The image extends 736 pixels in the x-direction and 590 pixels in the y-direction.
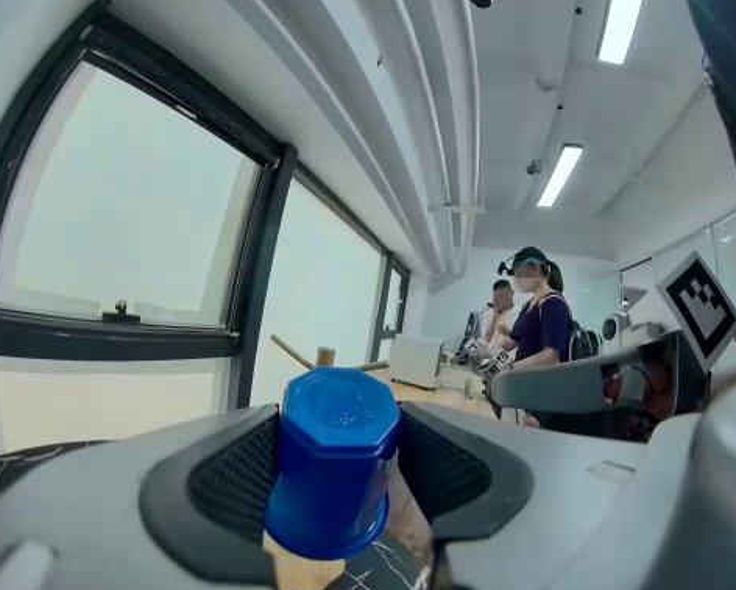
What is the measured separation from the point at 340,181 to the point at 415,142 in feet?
1.501

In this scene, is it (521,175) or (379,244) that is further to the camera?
(521,175)

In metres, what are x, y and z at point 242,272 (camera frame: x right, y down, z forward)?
(-0.489, -0.088, 0.837)

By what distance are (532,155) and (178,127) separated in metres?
3.522

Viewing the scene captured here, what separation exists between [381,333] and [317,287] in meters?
1.285

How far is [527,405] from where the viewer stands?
139 millimetres

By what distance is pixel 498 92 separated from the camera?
1.713 metres

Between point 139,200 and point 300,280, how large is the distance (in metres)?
0.849

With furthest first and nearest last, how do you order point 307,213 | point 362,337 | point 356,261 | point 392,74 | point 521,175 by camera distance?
point 521,175 > point 362,337 > point 356,261 > point 307,213 > point 392,74

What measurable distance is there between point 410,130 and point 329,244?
0.825 m

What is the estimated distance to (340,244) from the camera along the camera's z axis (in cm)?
164.3

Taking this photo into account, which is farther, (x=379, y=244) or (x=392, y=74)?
(x=379, y=244)

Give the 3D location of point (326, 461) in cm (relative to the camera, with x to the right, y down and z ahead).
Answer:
(-1.5, 6.6, 8.1)

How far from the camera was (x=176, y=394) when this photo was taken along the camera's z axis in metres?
0.655

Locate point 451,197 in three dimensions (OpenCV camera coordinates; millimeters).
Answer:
(635, -723, 1661)

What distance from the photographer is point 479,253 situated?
153.28 inches

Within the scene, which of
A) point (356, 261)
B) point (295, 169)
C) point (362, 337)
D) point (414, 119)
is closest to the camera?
point (414, 119)

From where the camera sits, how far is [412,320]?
3324 millimetres

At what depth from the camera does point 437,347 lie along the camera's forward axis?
126.5cm

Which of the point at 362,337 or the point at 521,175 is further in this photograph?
the point at 521,175

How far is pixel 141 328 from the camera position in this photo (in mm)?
516

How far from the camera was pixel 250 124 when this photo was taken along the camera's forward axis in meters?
0.748

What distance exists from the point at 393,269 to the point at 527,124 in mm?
2257
